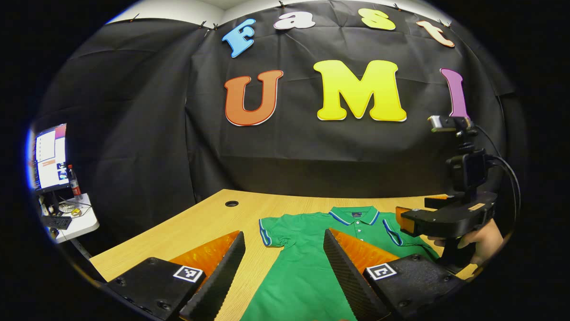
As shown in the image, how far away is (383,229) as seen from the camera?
0.322 m

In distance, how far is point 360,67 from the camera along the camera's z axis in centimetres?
43.3

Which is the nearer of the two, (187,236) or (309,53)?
(187,236)

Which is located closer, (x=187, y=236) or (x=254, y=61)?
(x=187, y=236)

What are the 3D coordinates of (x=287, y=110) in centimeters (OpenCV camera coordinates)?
(0.8, -22.1, 56.6)

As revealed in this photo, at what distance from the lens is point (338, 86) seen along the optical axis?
48.5 cm

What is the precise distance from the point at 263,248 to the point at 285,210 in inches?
7.89

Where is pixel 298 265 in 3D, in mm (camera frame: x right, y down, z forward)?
(27, 241, 241)

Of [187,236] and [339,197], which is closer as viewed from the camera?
[187,236]

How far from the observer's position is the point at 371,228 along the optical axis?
1.106 ft

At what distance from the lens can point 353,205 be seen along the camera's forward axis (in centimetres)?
49.2

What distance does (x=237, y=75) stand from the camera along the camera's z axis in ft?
1.926

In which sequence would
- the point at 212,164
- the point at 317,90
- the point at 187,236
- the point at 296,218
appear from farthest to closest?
the point at 212,164
the point at 317,90
the point at 296,218
the point at 187,236

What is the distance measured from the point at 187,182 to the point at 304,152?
0.646 meters

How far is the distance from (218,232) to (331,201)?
0.408 metres

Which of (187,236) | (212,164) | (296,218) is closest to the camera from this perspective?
(187,236)

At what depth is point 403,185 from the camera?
18.58 inches

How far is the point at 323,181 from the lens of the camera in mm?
568

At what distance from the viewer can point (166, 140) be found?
587mm

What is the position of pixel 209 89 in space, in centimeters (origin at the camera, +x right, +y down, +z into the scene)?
(-37.6, -39.9, 62.0)

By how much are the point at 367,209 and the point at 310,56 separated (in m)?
0.705

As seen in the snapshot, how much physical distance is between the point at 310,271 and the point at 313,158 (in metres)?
0.429

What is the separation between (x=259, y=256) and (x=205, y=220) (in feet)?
0.778
